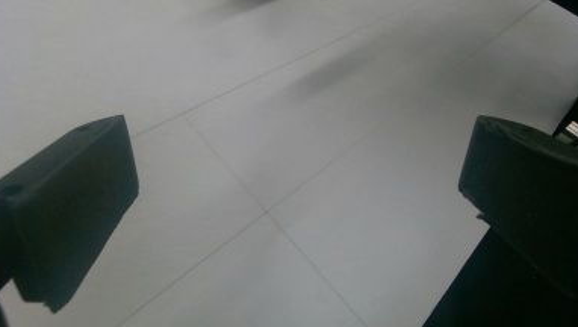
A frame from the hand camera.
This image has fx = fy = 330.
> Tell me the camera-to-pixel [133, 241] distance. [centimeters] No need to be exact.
18 centimetres
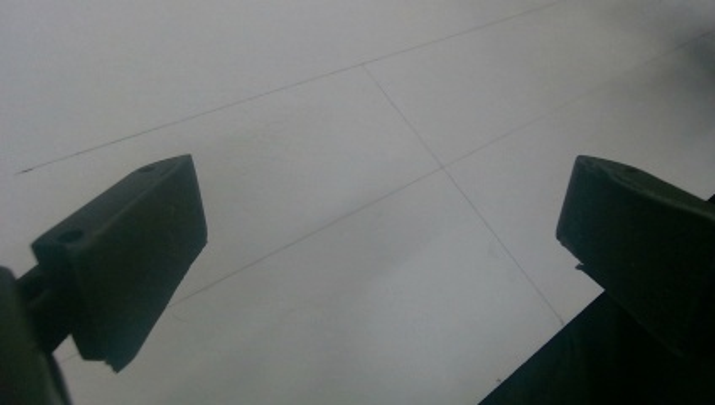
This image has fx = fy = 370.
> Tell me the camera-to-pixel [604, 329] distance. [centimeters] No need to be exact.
19 centimetres
